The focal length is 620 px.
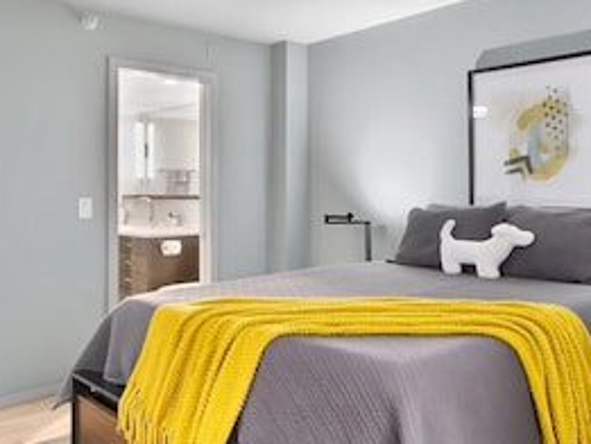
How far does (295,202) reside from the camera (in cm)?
494

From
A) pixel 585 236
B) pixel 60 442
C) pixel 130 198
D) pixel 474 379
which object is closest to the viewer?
pixel 474 379

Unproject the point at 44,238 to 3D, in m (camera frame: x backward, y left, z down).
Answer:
(-3.97, 1.51, 0.10)

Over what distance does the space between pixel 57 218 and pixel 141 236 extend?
1.43m

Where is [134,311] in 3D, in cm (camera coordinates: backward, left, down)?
(-239, 58, 33)

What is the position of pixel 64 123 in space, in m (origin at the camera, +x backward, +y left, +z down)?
(-4.01, 1.41, -0.62)

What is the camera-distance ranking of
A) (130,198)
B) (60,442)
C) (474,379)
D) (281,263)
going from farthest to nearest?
1. (130,198)
2. (281,263)
3. (60,442)
4. (474,379)

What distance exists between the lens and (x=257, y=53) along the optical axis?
4.96 metres

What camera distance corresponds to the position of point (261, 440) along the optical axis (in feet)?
5.66

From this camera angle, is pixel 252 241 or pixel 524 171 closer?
pixel 524 171

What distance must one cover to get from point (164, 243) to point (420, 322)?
382 cm

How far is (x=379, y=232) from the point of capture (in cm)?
441

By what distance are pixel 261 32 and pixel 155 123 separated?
257 centimetres

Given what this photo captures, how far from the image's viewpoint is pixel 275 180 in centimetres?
501

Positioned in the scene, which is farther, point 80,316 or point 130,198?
point 130,198

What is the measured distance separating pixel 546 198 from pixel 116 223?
273 centimetres

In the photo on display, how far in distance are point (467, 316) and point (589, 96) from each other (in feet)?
6.13

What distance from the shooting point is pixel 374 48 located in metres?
4.37

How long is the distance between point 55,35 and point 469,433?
352cm

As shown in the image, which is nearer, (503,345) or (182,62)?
(503,345)

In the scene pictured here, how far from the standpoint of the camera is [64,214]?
4.05 metres

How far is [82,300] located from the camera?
4.13 meters

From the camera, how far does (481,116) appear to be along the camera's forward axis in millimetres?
3639
